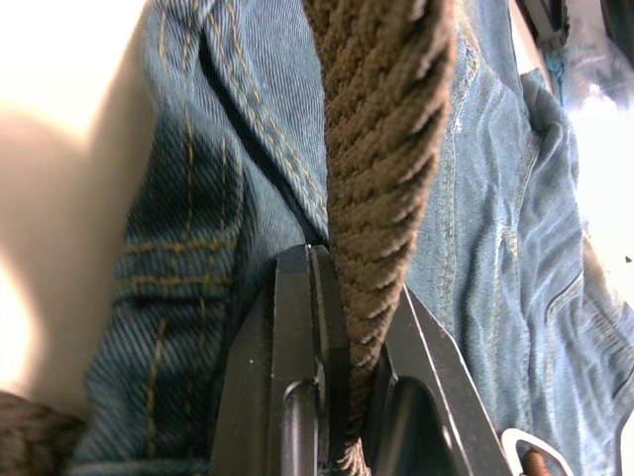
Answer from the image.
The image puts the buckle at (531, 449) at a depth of 15 centimetres.
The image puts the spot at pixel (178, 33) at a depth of 9 centimetres.
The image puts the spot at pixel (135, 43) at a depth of 9 centimetres.
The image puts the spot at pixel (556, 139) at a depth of 29 centimetres.
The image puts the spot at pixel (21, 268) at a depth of 7 centimetres.
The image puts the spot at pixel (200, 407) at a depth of 7 centimetres.
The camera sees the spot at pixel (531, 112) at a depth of 33 centimetres.
